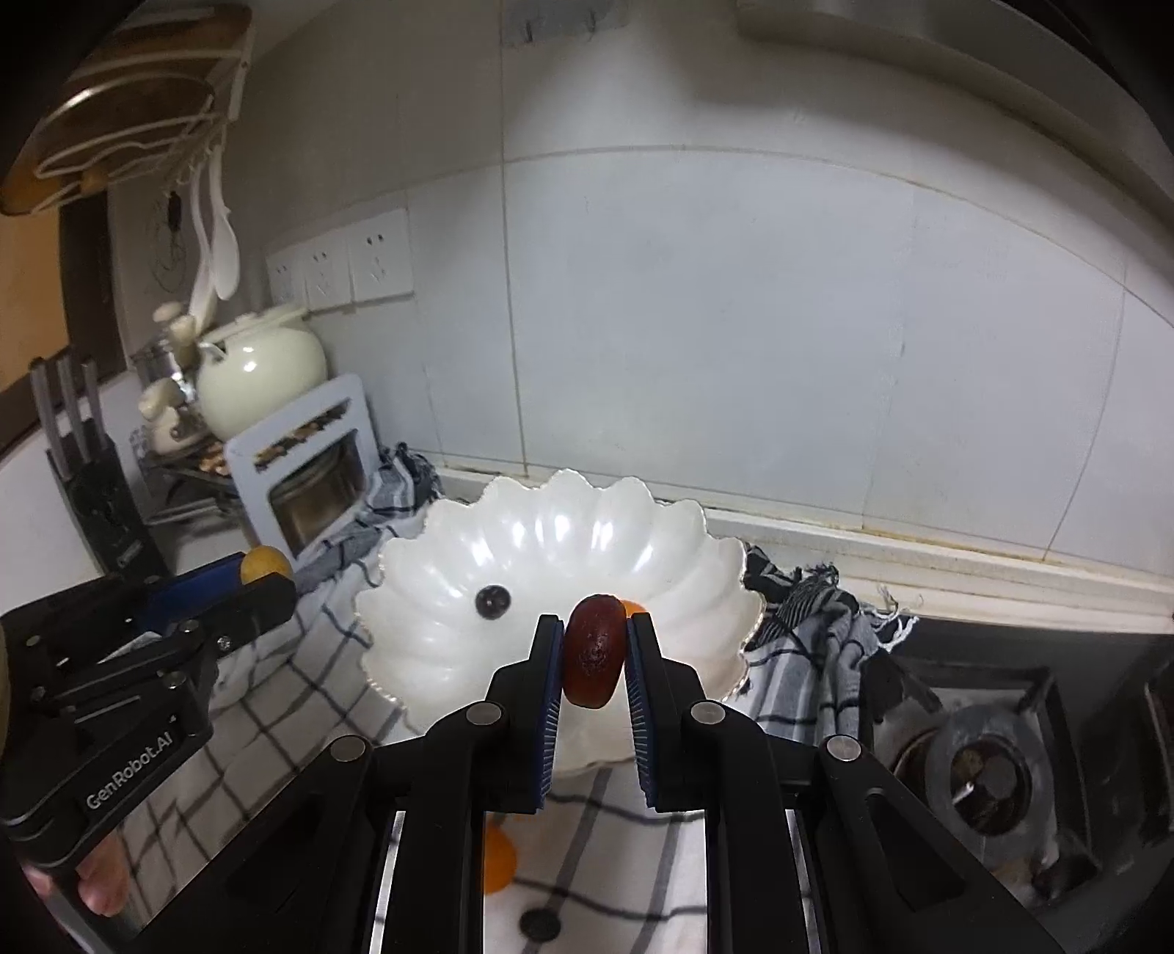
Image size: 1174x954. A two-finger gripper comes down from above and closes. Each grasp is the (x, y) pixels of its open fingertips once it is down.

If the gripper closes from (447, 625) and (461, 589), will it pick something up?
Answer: No

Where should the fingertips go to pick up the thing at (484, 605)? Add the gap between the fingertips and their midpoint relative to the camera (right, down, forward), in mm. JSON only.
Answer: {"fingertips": [[451, 620], [537, 595]], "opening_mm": 74, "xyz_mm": [-79, 83, 351]}

